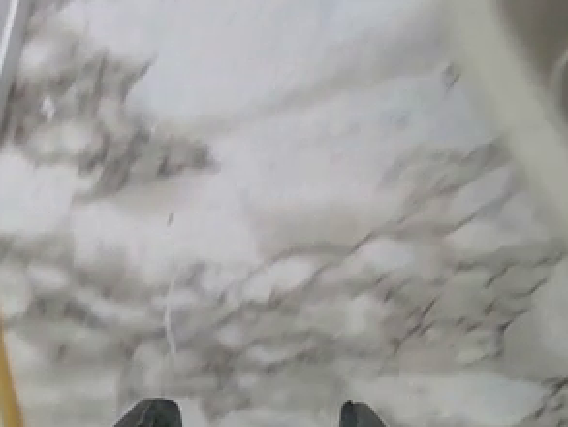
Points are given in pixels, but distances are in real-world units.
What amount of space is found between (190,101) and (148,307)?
0.092 metres

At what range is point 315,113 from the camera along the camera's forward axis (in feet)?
1.158

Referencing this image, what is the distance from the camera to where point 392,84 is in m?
0.343

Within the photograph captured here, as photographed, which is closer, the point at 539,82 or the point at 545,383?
the point at 539,82

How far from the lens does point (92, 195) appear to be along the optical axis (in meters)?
0.387

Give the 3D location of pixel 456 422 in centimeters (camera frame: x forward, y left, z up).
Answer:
(32.4, -6.8, -8.2)

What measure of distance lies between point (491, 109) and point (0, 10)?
10.99 inches

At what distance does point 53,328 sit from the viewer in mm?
389

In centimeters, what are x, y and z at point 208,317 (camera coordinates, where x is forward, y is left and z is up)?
(36.3, 3.3, -4.5)

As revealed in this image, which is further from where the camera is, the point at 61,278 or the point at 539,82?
the point at 61,278

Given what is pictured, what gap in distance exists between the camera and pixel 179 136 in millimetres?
373

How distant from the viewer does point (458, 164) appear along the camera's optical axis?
33.1 centimetres

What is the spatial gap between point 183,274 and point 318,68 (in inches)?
4.11

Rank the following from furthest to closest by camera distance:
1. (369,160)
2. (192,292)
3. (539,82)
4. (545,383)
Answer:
(192,292), (369,160), (545,383), (539,82)

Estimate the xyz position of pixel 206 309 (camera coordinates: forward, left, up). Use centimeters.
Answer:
(36.4, 3.4, -4.2)

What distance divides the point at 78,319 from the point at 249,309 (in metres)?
0.085

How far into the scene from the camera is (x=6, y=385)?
394 millimetres

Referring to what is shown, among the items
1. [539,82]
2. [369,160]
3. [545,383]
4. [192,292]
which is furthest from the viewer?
[192,292]

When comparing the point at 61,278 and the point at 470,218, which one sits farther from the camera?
the point at 61,278

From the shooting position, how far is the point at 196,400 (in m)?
0.362

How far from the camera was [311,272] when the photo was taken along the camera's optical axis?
13.74 inches

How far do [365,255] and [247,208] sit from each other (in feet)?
0.181

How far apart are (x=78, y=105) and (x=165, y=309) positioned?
0.336 feet
